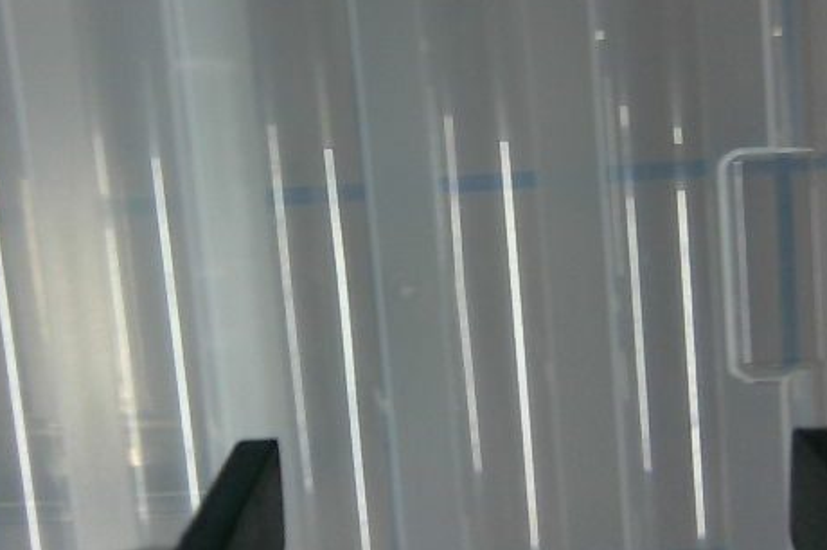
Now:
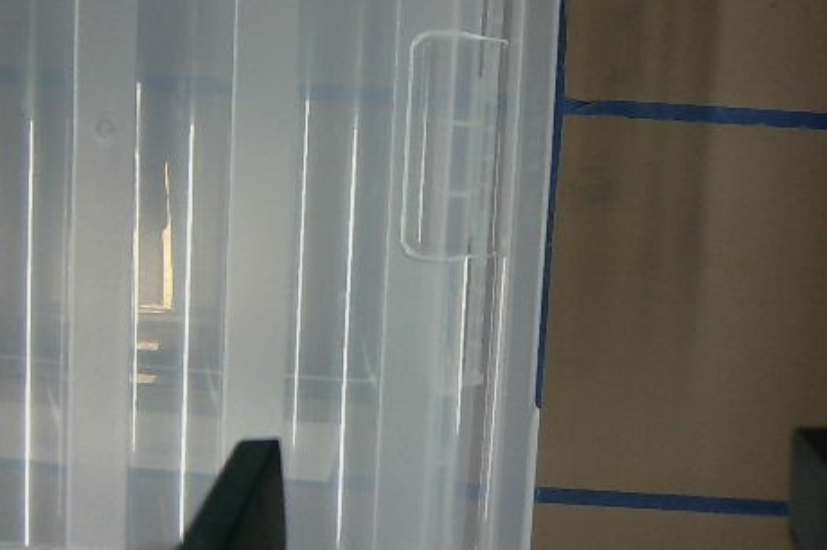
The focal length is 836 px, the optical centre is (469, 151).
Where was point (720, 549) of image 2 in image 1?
out of view
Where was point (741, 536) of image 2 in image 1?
out of view
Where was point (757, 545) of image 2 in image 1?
out of view
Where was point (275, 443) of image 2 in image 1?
on the gripper
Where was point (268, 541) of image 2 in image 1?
on the gripper
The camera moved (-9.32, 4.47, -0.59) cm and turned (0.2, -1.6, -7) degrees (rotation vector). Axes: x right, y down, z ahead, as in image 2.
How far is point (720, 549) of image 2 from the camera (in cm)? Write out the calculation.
Same point in image 1: out of view, so can't triangulate
Depth ~ 51.2 cm
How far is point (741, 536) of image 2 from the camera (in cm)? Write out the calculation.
Same point in image 1: out of view, so can't triangulate
Depth ~ 51.2 cm
